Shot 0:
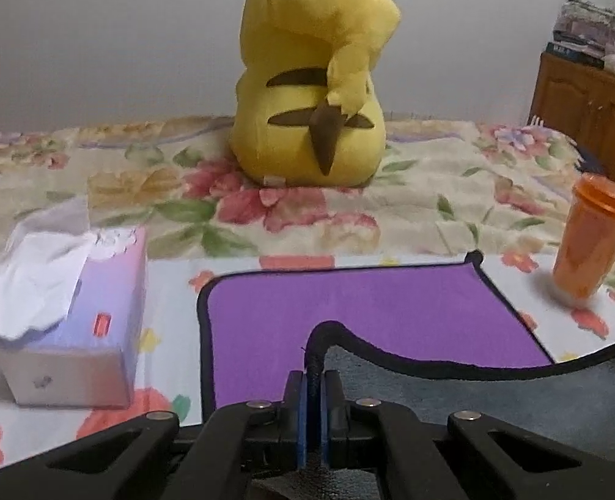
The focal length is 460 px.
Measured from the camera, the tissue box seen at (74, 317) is 26.3 centimetres away.
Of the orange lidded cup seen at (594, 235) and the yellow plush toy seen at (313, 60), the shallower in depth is the orange lidded cup.
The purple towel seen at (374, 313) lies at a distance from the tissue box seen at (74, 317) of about 24.6 centimetres.
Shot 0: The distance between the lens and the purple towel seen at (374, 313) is 39.4 centimetres.
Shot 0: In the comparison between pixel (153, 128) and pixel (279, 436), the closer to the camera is pixel (279, 436).
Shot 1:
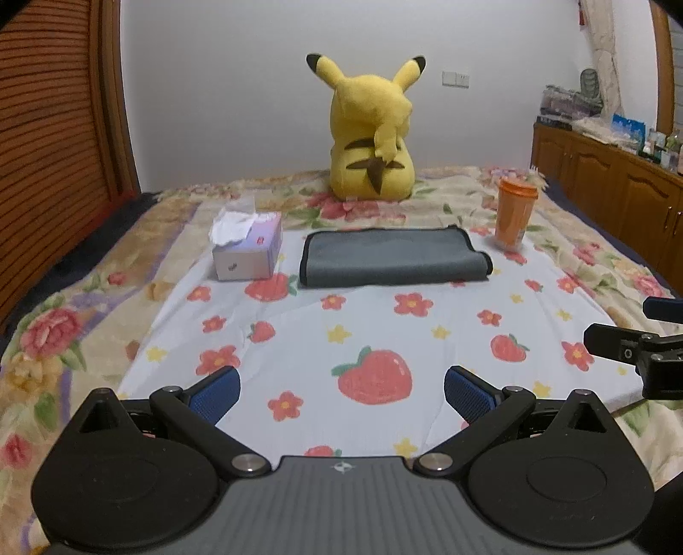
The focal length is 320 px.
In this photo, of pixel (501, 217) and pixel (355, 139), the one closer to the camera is pixel (501, 217).
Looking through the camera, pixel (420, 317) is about 40.4 centimetres away.
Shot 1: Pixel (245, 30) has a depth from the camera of 121.2 centimetres.
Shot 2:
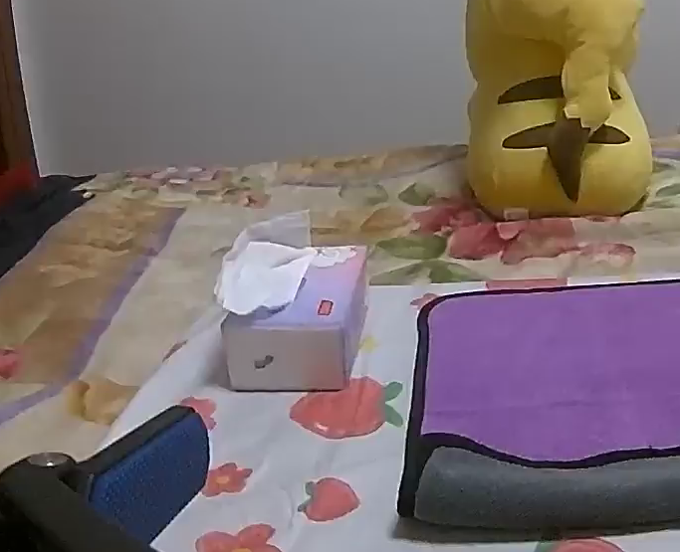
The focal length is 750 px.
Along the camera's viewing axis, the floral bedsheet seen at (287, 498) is 43.1 centimetres out.
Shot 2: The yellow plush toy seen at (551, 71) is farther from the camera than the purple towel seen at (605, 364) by 31.2 centimetres.
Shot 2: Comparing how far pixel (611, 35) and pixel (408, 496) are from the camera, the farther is pixel (611, 35).
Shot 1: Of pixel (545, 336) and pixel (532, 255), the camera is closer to pixel (545, 336).
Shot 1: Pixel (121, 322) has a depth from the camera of 40.4 centimetres.
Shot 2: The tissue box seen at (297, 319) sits 53.3 centimetres from the camera.
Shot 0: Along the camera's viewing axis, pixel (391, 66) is 163.6 centimetres out.
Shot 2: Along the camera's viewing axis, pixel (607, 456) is 42.0 centimetres out.
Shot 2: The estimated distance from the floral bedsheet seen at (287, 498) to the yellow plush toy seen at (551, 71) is 62.2 centimetres.
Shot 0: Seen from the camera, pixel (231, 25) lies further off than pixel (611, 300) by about 96.6 centimetres.
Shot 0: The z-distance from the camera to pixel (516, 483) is 6.2 centimetres.
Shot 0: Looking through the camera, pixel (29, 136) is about 74.8 centimetres away.
